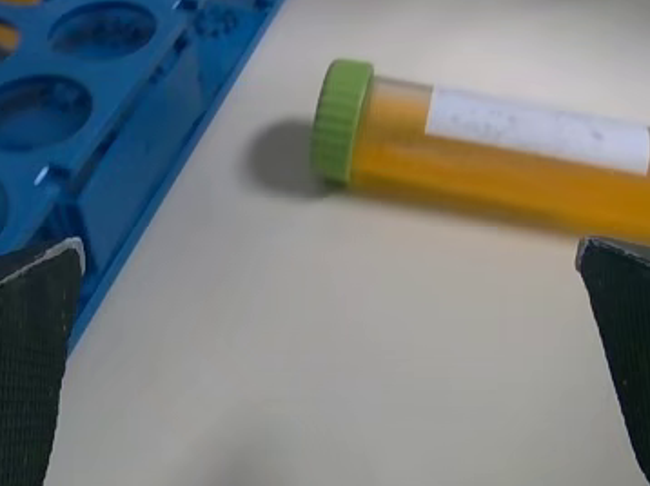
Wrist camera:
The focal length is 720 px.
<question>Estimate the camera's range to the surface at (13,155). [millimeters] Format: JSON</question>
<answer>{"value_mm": 157}</answer>
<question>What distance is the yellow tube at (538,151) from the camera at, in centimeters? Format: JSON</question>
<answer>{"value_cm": 19.5}</answer>
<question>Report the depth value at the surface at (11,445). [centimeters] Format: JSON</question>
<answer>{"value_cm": 7.4}</answer>
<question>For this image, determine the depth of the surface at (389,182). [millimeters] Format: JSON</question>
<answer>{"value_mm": 207}</answer>
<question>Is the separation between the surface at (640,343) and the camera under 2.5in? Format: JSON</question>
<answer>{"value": false}</answer>
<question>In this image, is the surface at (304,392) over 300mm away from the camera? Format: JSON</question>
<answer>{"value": false}</answer>
